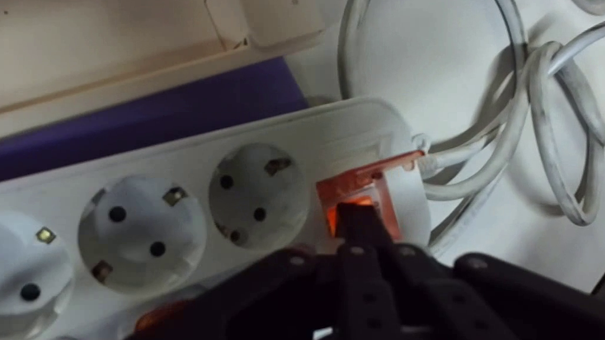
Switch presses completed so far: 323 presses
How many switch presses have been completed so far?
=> 323 presses
What's the spatial distance between the long white power strip at [196, 170] and the spot at pixel [558, 174] in millimeters?
=> 229
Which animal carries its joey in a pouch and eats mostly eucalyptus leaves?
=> The koala
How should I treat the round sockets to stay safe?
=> Keep fingers and metal out
For this image, determine the depth of the spot at pixel [558, 174]. (in millimeters)
=> 270
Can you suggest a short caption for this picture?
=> Robot gripper at a power strip's switch
How far are the spot at pixel [316, 63] and the spot at pixel [105, 316] from each other in millimeters?
=> 147
Which is closer to the camera if you compare the spot at pixel [326, 170] and the long white power strip at [196, 170]?
=> long white power strip at [196, 170]
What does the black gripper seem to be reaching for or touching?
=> It appears to be at the glowing orange switch, inside the reddish frame.
